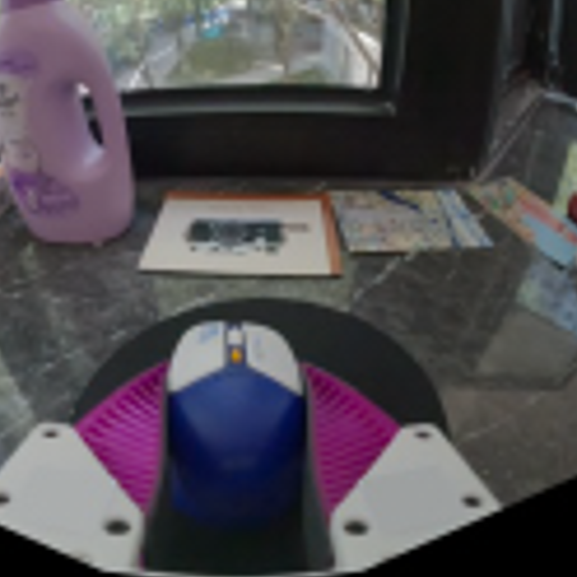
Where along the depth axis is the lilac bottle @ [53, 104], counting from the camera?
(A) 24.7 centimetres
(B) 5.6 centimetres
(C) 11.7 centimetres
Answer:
A
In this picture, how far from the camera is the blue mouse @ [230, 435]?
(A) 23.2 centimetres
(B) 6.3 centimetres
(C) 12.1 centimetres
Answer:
C
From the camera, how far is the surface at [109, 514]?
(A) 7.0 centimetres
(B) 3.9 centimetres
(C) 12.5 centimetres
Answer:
A
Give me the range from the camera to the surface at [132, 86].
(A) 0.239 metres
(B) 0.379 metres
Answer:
B
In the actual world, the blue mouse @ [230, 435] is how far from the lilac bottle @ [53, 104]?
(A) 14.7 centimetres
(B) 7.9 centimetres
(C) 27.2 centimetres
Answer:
C
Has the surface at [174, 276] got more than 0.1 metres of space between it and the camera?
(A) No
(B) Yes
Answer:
B
